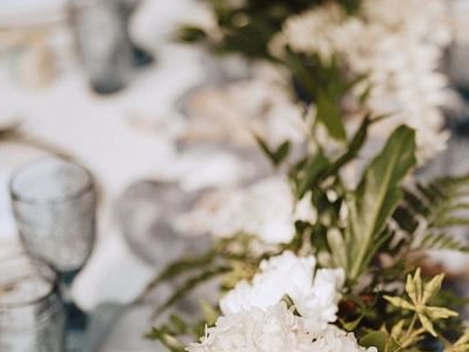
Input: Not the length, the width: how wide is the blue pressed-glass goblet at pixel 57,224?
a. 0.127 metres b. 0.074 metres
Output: b. 0.074 metres
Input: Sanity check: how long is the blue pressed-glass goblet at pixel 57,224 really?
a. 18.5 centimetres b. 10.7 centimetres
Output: a. 18.5 centimetres
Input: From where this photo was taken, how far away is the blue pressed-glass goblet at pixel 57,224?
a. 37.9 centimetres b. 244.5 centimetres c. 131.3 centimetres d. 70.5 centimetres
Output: c. 131.3 centimetres
